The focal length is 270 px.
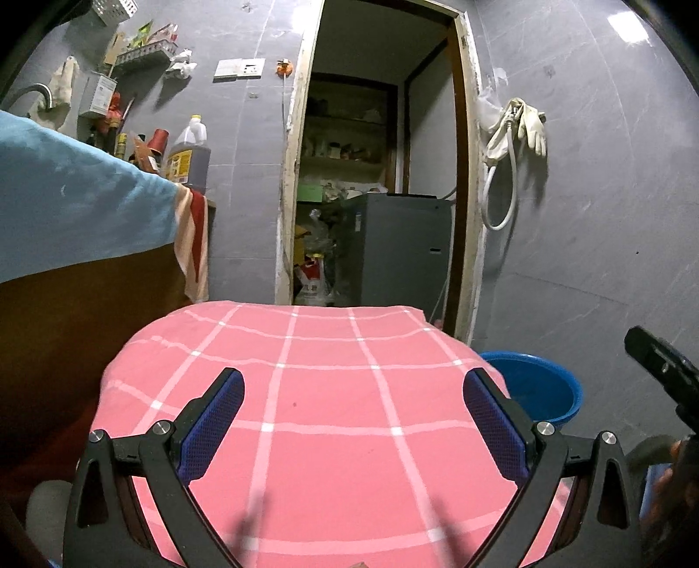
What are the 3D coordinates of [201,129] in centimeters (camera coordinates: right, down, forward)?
(-40.7, -44.6, 54.0)

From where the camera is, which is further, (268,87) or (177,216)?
(268,87)

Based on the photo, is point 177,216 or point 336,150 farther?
point 336,150

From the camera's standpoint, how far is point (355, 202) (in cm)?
133.0

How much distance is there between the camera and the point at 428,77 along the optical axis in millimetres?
1401

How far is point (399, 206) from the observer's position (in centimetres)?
122.8

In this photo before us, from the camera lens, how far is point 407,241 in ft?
4.21

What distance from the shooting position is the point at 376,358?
325 millimetres

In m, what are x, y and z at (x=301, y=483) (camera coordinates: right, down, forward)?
(-0.033, 0.124, 0.142)

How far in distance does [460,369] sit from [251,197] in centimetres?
73.7

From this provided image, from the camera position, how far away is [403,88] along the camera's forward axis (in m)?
1.80

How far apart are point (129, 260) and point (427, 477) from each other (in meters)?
0.43

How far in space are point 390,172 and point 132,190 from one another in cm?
203.3

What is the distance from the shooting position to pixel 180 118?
610 millimetres

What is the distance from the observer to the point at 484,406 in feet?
0.29

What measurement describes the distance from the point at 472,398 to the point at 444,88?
1.87 m

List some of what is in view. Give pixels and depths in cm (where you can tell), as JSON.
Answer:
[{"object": "pink checked cloth", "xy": [323, 393], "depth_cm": 24.0}, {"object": "blue cloth", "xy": [79, 205]}, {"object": "doorway", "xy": [376, 183], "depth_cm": 209.0}]

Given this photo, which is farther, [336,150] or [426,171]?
[336,150]
